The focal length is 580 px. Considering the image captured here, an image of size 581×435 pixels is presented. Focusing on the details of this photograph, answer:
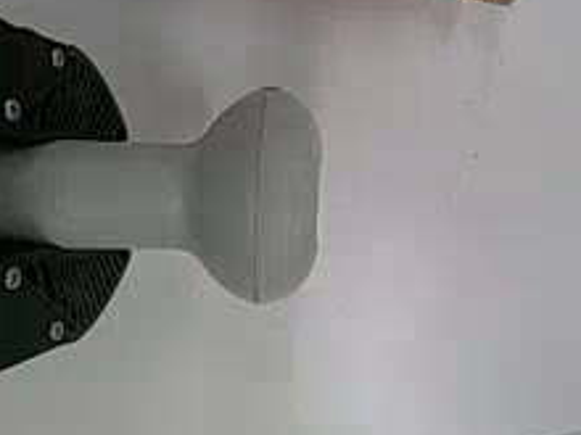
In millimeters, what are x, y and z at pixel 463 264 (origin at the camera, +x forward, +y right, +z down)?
(329, 100, 27)

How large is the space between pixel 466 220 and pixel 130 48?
0.664ft

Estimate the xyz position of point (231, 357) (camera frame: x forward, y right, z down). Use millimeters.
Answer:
(273, -28, 65)

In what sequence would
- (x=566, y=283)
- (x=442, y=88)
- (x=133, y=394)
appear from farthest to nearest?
(x=566, y=283)
(x=442, y=88)
(x=133, y=394)

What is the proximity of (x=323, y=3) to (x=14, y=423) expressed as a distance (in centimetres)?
22.9

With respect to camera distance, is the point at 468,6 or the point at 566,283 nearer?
the point at 468,6

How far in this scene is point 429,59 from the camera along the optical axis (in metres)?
0.304

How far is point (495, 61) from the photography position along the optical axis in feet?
1.063

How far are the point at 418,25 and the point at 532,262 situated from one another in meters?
0.164

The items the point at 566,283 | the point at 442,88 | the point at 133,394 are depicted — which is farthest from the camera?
the point at 566,283

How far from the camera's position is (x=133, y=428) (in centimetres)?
25.8

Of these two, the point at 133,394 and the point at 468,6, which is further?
the point at 468,6

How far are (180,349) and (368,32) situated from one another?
0.178m

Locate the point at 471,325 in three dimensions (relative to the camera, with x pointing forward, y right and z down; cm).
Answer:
(33.6, 10.6, 6.3)

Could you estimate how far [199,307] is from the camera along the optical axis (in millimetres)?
264

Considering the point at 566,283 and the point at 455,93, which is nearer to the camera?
the point at 455,93

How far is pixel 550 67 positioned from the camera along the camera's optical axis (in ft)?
1.127

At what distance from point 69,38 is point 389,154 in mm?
162

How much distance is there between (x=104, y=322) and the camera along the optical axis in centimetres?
24.7

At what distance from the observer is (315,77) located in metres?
0.276

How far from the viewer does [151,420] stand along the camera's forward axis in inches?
10.27

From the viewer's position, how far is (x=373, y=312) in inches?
12.03

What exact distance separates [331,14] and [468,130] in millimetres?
105
